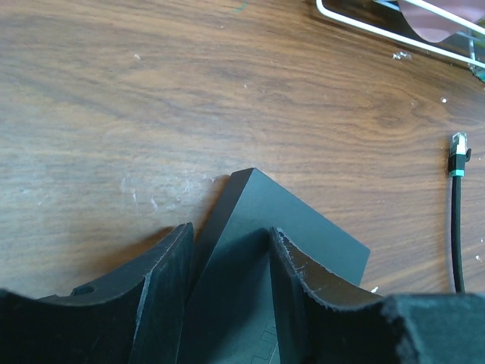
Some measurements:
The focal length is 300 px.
Q1. Where would you grab the loose teal-banded plug @ (x=458, y=148), its right or left side, to pull it out toward the nearest side edge of the image?
A1. right

Q2. If paint floods the photo upward from the bottom, does the loose teal-banded plug @ (x=458, y=148) stay clear of it longer than the switch @ (x=303, y=227)?
A2. yes

Q3. If a plate must go to the left of both the switch @ (x=303, y=227) and the loose teal-banded plug @ (x=458, y=148) in the image, which one must it go beside, the loose teal-banded plug @ (x=458, y=148) or the switch @ (x=303, y=227)?
A3. the switch

